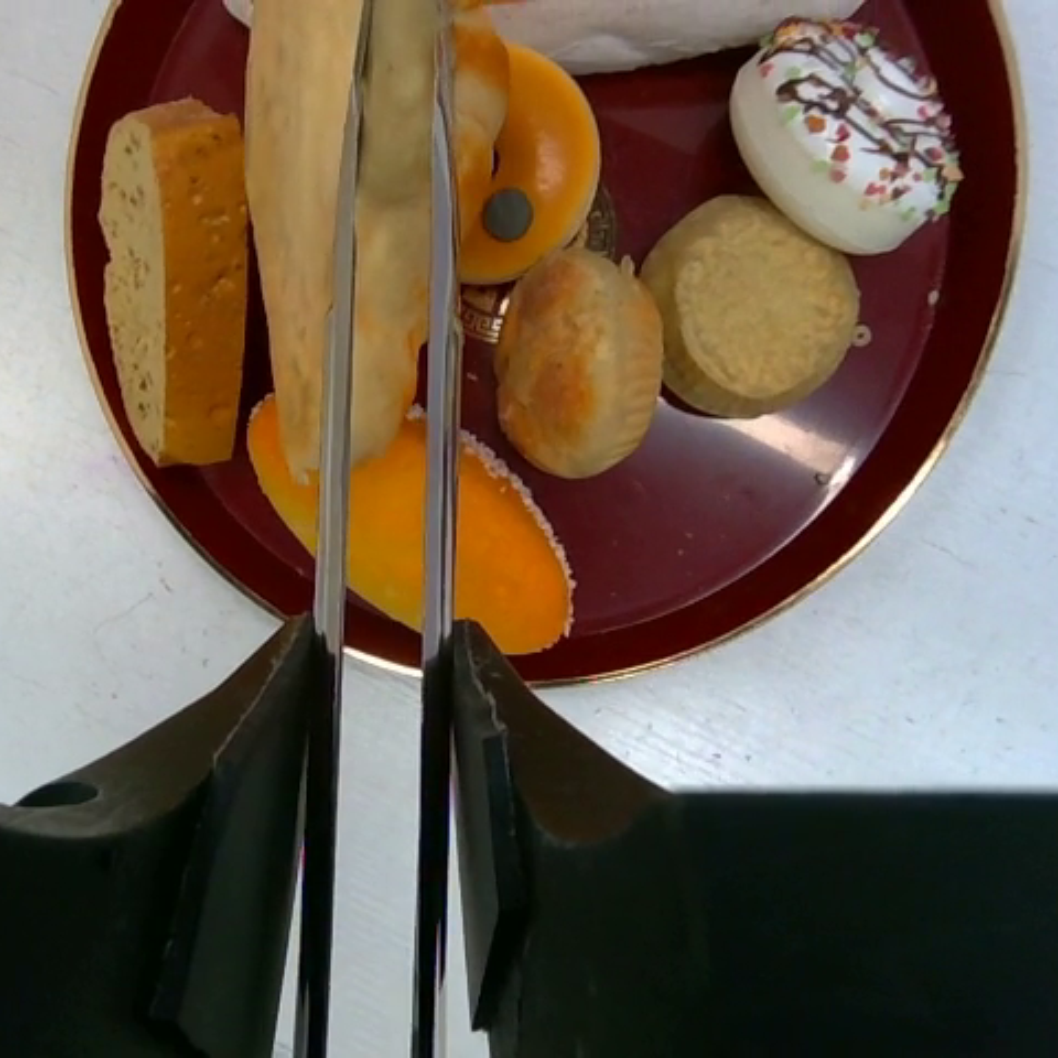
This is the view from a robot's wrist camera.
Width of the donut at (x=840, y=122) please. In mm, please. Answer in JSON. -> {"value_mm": 67}
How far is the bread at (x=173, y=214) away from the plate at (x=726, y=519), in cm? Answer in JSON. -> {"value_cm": 20.0}
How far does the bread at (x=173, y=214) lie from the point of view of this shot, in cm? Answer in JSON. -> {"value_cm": 23.3}
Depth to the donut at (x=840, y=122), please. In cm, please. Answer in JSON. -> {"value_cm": 22.0}
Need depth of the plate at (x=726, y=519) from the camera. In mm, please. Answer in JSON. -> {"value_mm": 296}
